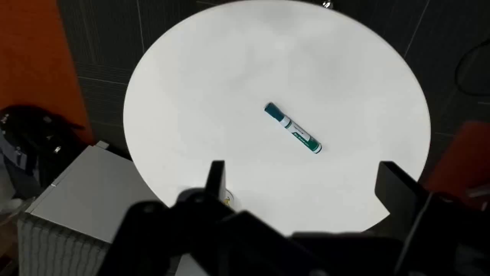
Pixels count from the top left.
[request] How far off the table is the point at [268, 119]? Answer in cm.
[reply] 0.0cm
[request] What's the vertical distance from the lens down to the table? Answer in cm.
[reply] 45.1cm
